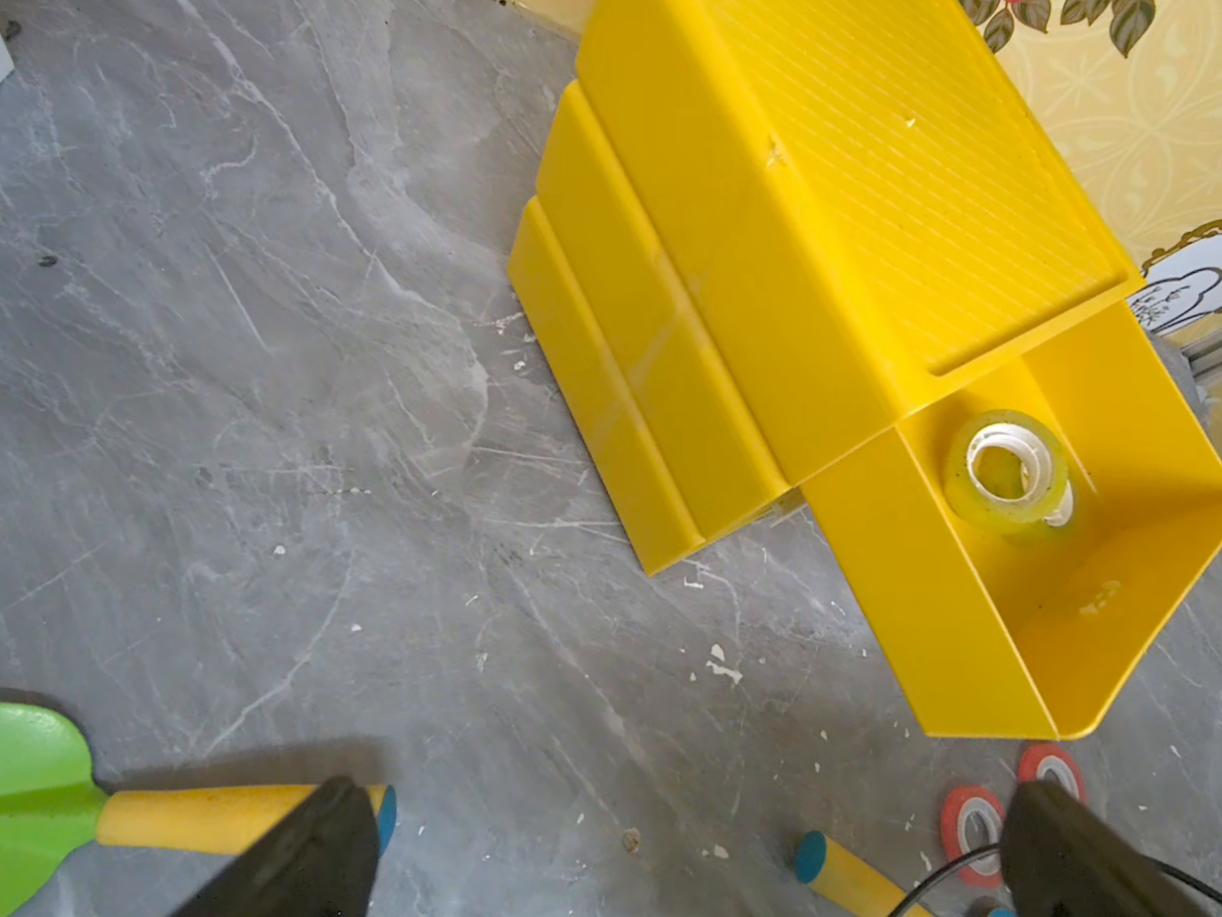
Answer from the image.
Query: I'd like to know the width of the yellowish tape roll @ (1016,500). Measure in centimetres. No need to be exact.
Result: about 5 cm
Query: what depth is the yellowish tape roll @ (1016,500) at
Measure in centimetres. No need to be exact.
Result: about 29 cm
